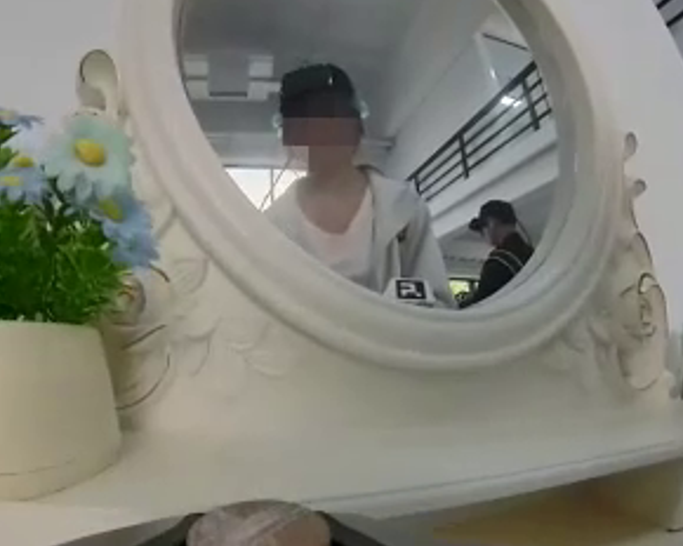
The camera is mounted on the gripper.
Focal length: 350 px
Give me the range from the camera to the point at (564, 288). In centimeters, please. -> 32.8
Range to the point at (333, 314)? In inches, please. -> 10.1
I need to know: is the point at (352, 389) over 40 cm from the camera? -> Nope.
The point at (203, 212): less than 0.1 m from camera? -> Nope.
